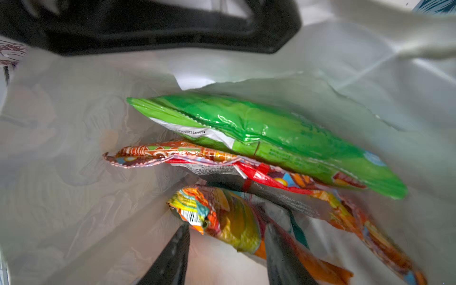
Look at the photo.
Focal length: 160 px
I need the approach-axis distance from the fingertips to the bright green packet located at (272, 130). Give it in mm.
About 32 mm.
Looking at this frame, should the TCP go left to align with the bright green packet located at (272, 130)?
No.
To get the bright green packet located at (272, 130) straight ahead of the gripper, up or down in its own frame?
Up.
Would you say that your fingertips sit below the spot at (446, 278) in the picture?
No.
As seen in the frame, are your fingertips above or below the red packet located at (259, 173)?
Below.
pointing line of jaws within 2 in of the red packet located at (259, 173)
Yes.
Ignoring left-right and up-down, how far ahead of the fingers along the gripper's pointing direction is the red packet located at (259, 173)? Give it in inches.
About 1.0 in.
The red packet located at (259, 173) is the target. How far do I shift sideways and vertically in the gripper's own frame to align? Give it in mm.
Right: 21 mm, up: 22 mm.
